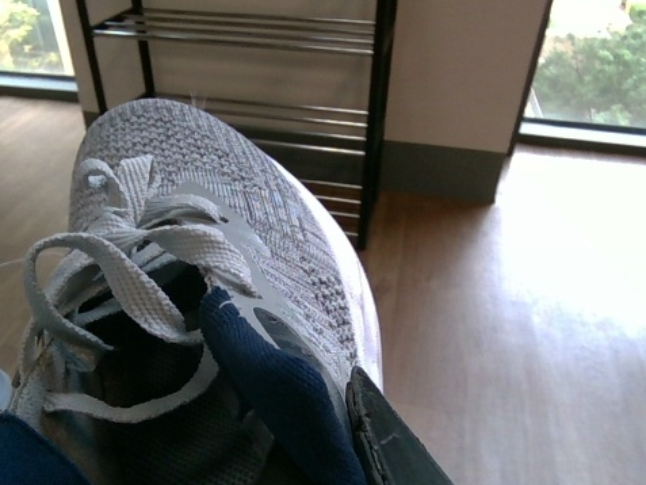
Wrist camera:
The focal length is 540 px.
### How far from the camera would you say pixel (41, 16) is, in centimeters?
165.0

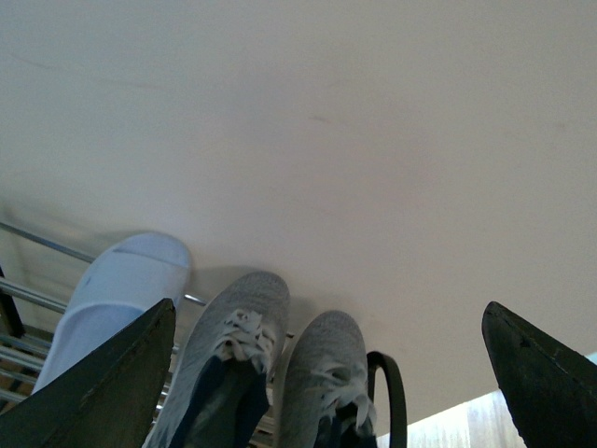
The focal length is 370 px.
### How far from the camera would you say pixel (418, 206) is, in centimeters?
35.0

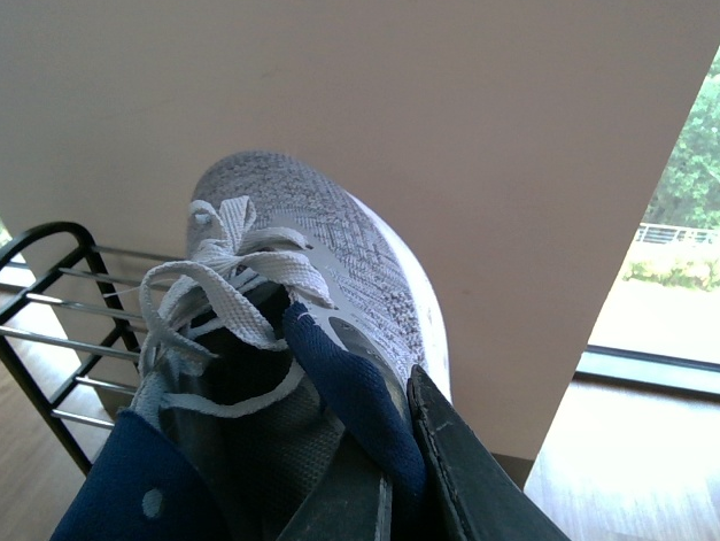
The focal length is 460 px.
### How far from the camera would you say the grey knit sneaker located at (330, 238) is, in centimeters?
14.7

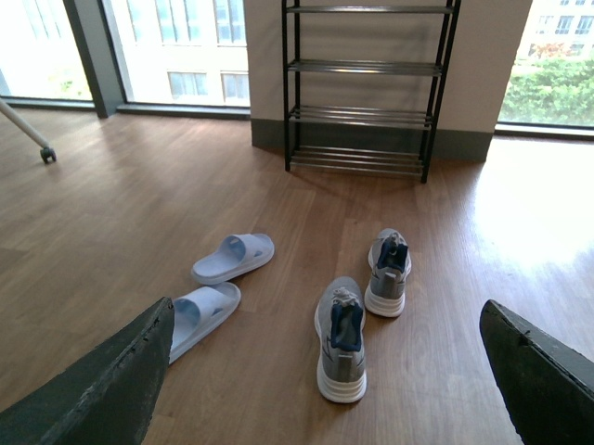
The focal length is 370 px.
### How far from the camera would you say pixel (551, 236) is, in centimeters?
100.4

